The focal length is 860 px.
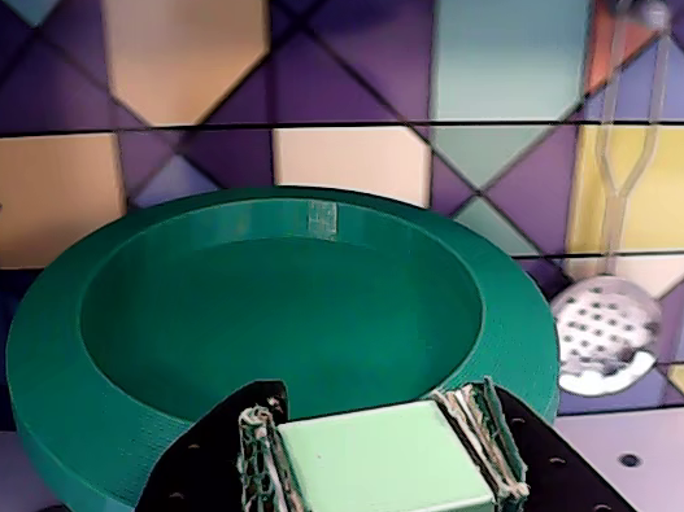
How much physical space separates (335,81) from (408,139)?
0.038m

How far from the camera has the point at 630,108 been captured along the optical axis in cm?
33.7

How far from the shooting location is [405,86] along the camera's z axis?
328mm

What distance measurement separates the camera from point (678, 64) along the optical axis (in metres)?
0.329

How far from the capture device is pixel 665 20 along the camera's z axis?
0.321 metres

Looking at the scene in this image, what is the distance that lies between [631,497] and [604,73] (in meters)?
0.186

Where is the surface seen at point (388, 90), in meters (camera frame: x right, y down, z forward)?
(0.018, -0.064, 0.329)

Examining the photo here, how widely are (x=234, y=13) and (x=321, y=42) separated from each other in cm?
3.4

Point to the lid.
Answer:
[280, 328]

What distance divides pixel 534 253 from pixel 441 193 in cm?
5.1

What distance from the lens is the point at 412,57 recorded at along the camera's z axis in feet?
1.060

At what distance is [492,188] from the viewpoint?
0.351 metres

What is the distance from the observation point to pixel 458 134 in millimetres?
339

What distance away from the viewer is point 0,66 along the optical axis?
0.320m

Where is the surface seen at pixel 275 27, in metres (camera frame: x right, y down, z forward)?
(-0.025, -0.085, 0.316)
